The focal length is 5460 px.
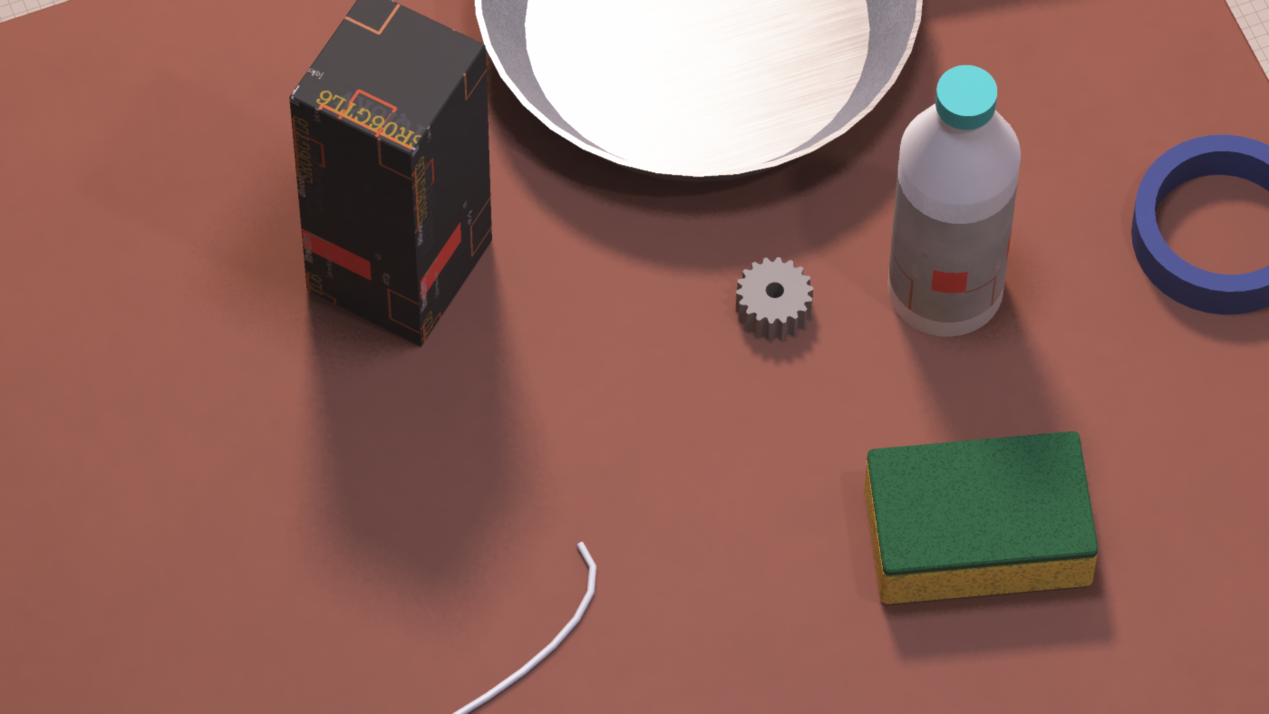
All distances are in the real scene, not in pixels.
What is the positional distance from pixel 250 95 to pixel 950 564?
1.560 feet

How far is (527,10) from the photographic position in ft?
9.698

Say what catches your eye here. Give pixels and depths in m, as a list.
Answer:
- box [392,166]: 2.709 m
- bottle [954,208]: 2.749 m

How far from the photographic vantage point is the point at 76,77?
9.638 ft

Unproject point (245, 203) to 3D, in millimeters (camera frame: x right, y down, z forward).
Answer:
(-207, -82, 2899)

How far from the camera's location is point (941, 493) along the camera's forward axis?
277.2 cm

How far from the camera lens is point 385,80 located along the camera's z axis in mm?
2711

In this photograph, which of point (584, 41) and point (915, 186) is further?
point (584, 41)

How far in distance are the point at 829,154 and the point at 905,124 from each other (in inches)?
1.78

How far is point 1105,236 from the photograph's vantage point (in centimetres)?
289.2

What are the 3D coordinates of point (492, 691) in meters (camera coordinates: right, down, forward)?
(-0.071, 0.169, 2.753)

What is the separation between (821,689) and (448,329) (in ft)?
0.932

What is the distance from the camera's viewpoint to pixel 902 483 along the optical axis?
2.774 metres

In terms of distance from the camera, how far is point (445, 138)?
8.959 ft

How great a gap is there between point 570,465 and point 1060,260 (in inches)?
11.26

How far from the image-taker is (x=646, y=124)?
292.0 centimetres
